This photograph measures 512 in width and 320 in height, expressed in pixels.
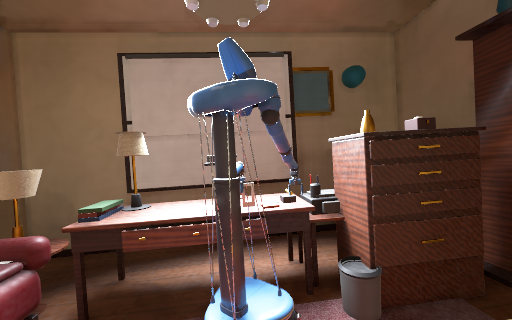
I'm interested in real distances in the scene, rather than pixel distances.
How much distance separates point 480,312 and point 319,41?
3.452 m

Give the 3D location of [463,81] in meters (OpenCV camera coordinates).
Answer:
(2.333, -0.883, 2.561)

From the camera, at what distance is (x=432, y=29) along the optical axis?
2.900 m

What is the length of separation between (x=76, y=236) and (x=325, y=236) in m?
2.833

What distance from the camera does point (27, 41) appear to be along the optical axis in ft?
9.843

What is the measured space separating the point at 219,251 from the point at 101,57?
3211 millimetres

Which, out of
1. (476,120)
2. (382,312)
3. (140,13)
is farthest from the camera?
(140,13)

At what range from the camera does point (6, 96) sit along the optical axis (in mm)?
2863

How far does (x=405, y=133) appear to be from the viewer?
165.8 centimetres

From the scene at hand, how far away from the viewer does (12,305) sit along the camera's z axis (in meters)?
1.516

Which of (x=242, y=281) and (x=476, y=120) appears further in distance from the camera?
(x=476, y=120)

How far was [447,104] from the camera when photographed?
276.3 centimetres

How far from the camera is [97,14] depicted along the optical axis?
8.922 feet

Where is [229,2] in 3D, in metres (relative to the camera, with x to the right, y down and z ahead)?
(-0.197, -1.174, 1.697)

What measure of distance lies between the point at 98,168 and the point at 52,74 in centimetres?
137.8

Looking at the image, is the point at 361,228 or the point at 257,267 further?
the point at 257,267

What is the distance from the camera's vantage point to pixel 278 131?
143.8 centimetres

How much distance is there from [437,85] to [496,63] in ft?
2.853

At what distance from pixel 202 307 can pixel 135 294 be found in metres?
0.713

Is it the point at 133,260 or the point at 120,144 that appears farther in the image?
the point at 133,260

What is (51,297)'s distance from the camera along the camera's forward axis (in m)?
2.125

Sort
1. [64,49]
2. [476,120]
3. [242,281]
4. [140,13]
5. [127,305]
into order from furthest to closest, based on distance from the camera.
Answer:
[64,49] → [140,13] → [476,120] → [127,305] → [242,281]

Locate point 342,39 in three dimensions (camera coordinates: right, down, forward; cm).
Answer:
(131.9, -183.8, 347.3)
